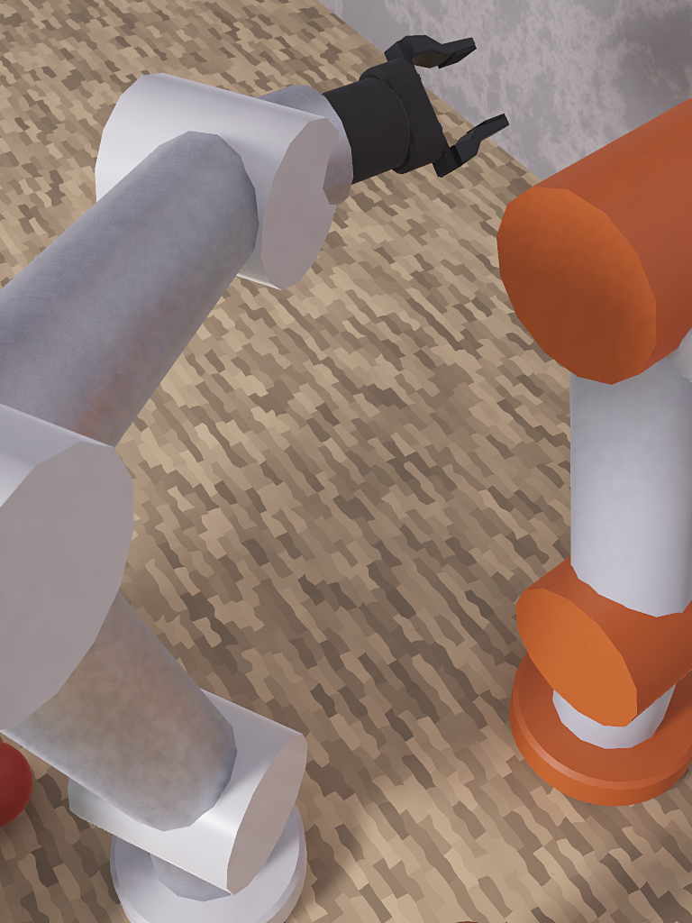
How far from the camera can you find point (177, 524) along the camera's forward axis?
3.510ft

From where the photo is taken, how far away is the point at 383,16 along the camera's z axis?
152.9cm

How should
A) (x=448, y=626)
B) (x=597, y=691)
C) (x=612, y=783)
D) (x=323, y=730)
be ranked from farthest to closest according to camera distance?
1. (x=448, y=626)
2. (x=323, y=730)
3. (x=612, y=783)
4. (x=597, y=691)

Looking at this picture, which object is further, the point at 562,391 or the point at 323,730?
the point at 562,391

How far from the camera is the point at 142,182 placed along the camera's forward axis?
61.4 centimetres

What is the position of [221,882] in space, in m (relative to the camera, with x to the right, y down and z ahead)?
(-0.073, 0.248, 0.717)

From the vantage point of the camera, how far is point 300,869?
0.832 metres

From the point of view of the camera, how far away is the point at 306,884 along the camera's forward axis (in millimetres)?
858

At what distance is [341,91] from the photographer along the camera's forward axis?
0.762 m

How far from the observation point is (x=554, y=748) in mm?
885

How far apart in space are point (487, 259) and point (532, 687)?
541mm

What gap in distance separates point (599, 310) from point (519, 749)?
0.431 metres

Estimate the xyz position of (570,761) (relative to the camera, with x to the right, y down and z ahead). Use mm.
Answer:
(162, 216, 878)

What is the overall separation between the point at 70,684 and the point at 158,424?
26.69 inches

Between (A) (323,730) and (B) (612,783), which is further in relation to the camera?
(A) (323,730)

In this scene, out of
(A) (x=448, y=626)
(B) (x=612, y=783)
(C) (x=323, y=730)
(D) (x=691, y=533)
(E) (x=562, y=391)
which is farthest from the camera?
(E) (x=562, y=391)

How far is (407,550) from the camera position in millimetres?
1047

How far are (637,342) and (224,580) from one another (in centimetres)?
52.7

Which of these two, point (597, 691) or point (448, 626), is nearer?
point (597, 691)

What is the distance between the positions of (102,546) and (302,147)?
0.339m

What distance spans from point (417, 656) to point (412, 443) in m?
0.229

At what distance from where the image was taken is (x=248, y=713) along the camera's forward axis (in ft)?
2.492

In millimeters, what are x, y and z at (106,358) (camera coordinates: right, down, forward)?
(-96, -41, 489)
